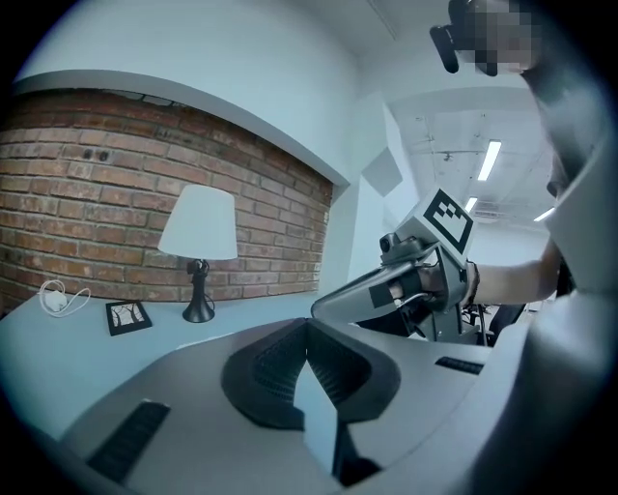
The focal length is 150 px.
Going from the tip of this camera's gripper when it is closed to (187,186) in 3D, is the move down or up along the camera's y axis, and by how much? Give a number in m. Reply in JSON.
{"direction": "up", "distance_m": 0.205}

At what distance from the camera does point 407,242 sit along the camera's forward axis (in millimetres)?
130

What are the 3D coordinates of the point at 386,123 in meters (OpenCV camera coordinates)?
(0.488, -0.762, 0.666)

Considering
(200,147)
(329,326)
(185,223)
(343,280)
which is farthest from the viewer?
(343,280)

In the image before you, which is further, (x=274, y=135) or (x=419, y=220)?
(x=274, y=135)

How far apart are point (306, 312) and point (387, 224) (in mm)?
1698

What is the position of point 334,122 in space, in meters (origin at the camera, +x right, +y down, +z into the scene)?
(0.155, -0.705, 0.665)

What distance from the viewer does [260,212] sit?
59.2 centimetres

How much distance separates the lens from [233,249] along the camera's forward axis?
0.371m

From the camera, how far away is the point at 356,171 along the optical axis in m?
0.782

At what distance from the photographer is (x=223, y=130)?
428 millimetres

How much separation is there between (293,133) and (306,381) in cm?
76.5

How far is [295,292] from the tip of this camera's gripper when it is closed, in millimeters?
699

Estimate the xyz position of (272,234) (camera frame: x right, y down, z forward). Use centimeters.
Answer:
(-15.5, -5.8, 64.6)

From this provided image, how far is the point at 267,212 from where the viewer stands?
61.7 cm

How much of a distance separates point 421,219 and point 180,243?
0.405 m

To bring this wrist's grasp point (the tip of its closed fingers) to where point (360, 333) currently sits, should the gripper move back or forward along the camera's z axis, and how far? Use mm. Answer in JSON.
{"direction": "back", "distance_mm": 34}

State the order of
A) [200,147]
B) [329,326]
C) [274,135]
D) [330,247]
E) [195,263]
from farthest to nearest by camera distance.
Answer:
[330,247], [274,135], [200,147], [195,263], [329,326]

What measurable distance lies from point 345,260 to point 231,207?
0.630 metres

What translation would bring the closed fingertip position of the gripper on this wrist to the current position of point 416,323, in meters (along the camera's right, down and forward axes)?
(0.104, 0.024, 0.008)

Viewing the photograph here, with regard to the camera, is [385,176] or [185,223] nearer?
[185,223]

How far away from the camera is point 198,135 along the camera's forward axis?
37.3 cm

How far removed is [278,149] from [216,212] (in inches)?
19.04

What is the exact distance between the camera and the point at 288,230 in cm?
70.4

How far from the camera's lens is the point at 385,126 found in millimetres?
649

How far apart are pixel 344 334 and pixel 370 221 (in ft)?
3.029

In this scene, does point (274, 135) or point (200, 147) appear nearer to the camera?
point (200, 147)
